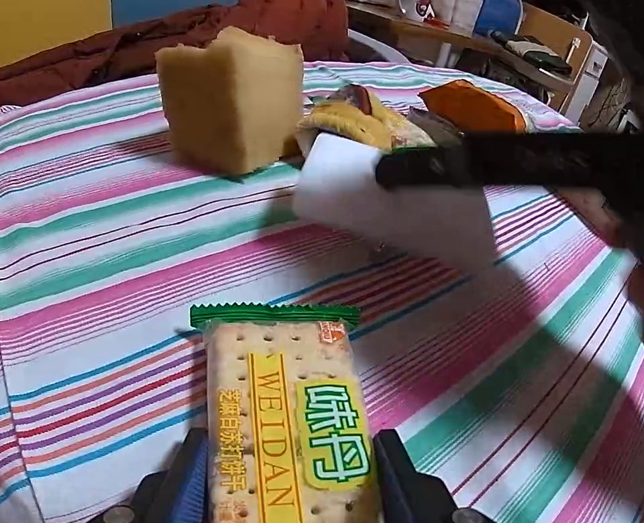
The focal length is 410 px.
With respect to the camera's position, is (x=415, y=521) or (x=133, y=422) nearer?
(x=415, y=521)

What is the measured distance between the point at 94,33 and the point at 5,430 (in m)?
0.869

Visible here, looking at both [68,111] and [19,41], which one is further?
[19,41]

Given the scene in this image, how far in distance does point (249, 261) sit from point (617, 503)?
0.677 ft

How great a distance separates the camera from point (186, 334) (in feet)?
0.490

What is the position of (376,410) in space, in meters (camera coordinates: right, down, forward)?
(0.020, 0.053, 0.142)

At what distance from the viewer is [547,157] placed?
0.350 feet

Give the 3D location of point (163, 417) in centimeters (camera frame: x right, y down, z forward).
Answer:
(-5.3, 5.1, 12.2)

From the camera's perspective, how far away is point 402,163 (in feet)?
0.558

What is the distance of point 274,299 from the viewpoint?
0.174 meters

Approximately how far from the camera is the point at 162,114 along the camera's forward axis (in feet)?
0.970

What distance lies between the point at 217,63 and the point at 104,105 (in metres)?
0.166

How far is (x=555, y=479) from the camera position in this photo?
0.130 meters

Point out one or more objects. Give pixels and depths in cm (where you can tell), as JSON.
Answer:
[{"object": "red-brown garment", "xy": [180, 35]}, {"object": "green-edged WEIDAN cracker packet", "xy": [288, 451], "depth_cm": 10.5}, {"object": "striped tablecloth", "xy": [33, 290], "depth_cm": 14.8}, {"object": "white block", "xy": [388, 203], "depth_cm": 18.3}]

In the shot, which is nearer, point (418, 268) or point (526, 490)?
point (526, 490)

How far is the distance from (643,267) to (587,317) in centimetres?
9.9

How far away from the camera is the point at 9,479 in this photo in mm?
91

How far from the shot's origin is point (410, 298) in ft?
0.627
